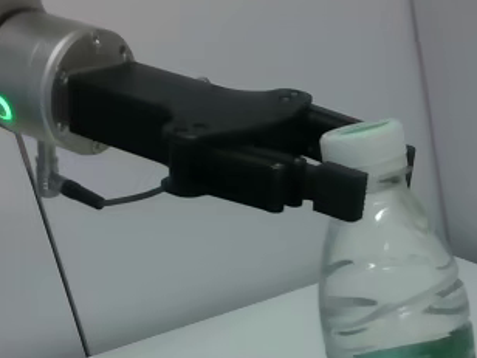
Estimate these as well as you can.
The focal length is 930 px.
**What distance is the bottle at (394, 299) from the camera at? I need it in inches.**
14.7 inches

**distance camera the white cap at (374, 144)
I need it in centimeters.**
36.5 centimeters

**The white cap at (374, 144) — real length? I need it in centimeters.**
3.3 centimeters

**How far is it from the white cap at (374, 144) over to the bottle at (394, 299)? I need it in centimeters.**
6.1 centimeters

